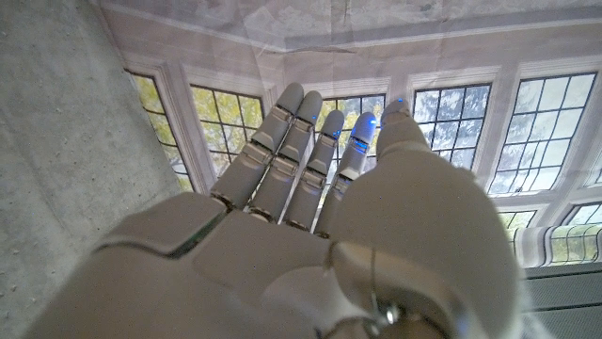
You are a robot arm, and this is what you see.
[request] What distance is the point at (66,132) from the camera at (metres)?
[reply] The depth is 0.444 m.
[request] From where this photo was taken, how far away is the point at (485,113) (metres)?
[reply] It's roughly 0.476 m from the lens.
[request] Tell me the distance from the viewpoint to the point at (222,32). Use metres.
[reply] Roughly 0.430 m from the viewpoint.
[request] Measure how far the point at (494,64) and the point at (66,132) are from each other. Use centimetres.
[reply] My estimate is 91.4 cm.
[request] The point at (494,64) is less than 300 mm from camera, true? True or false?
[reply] False
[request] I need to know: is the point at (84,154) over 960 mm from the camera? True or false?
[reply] False
